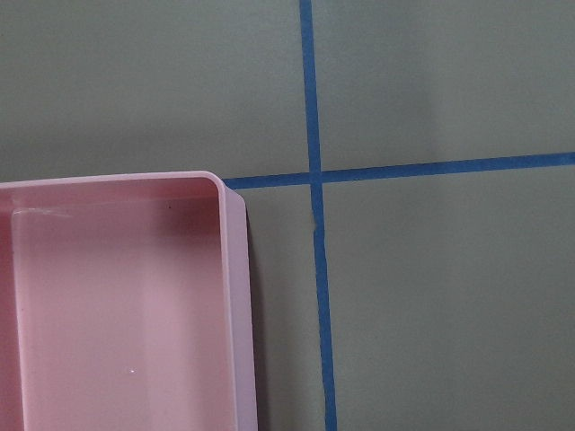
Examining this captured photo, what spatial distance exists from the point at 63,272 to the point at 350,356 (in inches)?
10.75

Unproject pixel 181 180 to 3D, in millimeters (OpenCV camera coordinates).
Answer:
(-74, -23, 285)

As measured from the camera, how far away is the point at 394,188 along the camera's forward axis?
1.172ft

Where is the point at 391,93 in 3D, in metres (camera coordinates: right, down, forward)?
(0.088, -0.103, 0.357)

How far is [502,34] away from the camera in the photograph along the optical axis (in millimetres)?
347

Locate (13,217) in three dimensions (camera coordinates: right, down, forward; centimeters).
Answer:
(-25.8, 0.3, 38.8)

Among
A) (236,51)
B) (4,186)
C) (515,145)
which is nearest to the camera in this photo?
(4,186)

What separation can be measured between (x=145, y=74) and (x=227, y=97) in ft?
0.261

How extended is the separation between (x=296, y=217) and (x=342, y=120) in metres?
0.094

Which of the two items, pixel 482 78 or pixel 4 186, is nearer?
pixel 4 186

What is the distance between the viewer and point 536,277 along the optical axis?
13.64 inches

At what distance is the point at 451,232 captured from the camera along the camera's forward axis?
1.158ft

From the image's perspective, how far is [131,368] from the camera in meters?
0.380

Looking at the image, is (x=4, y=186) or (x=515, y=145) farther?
(x=515, y=145)

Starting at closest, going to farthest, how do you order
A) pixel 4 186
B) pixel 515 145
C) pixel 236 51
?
pixel 4 186 < pixel 515 145 < pixel 236 51

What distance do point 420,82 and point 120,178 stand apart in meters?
0.253

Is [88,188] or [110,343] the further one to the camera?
[110,343]

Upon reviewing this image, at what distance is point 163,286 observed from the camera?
0.377 metres

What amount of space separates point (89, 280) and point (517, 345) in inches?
14.97

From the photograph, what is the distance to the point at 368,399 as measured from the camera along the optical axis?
36.1 centimetres

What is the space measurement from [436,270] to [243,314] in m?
0.167

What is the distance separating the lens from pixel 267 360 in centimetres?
36.9

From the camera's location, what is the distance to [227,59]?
37.1cm
